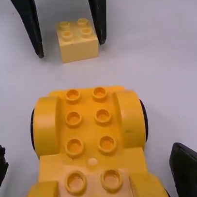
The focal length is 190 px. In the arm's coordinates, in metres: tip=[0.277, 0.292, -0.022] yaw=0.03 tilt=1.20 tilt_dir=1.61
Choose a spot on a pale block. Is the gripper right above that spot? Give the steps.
Pale block: pixel (77, 41)
Going straight down, the gripper lands at: (87, 154)
Gap right in the image ≈ -0.007 m
Gap up in the image ≈ 0.092 m
Image right, in the arm's axes = (cos(yaw), sin(yaw)) = (cos(0.03), sin(0.03)) = (1.000, 0.030)
Image up, in the arm's axes = (-sin(yaw), cos(yaw)) = (-0.030, 1.000)
Move = gap right × image right + gap up × image up = -0.007 × (1.000, 0.030) + 0.092 × (-0.030, 1.000) = (-0.010, 0.092) m
Target = tip + move = (0.277, 0.292) + (-0.010, 0.092) = (0.267, 0.384) m
Length of the move = √((-0.010)² + 0.092²) = 0.093 m
Lined up (within 0.02 m)? 0.093 ≥ 0.02, so no
